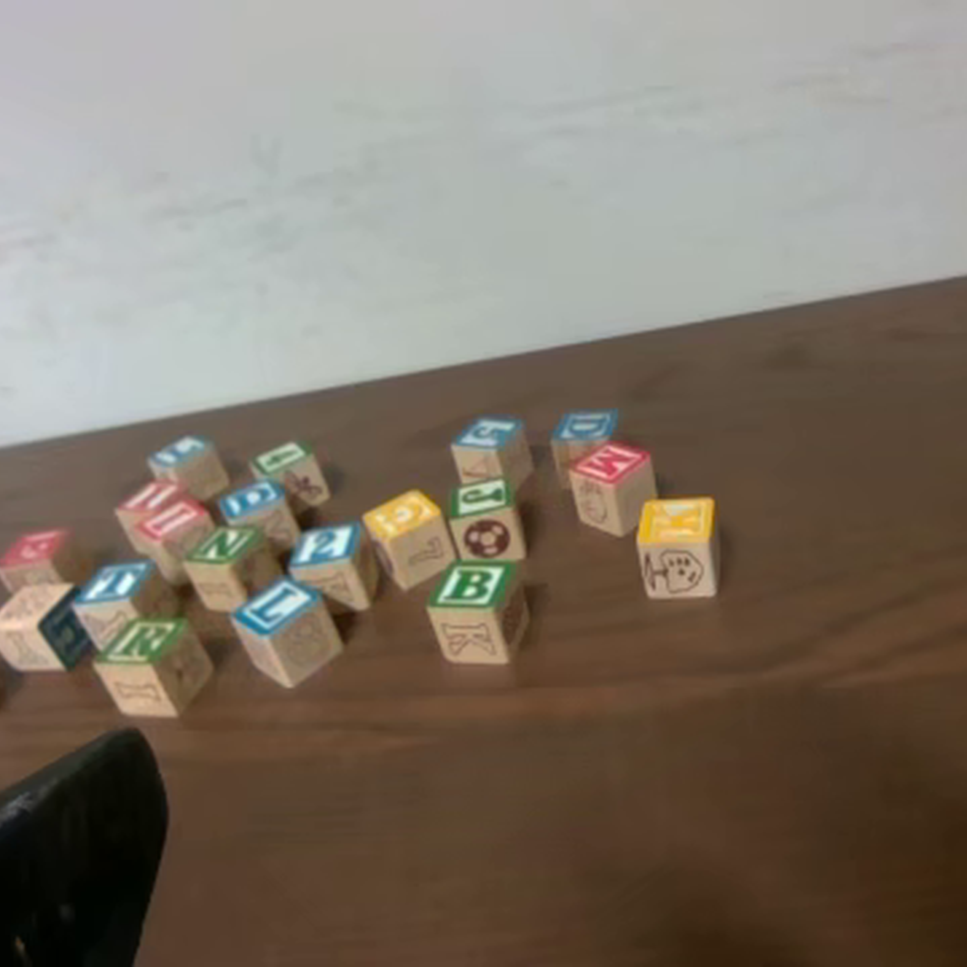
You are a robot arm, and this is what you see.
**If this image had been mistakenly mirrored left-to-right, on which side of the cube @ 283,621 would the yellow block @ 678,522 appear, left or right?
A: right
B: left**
B

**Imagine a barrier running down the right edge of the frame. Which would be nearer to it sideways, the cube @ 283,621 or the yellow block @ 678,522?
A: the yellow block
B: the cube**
A

